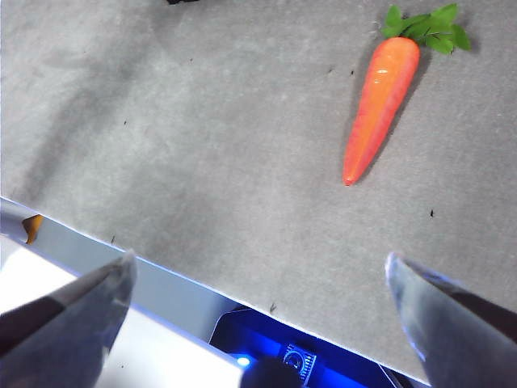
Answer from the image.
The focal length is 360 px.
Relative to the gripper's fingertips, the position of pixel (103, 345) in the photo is lower.
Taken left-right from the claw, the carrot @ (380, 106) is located 10.3 cm to the right.
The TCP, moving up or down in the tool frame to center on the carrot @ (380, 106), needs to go 2.7 cm up.
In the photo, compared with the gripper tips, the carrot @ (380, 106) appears higher.
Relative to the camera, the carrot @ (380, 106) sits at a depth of 32.5 cm.
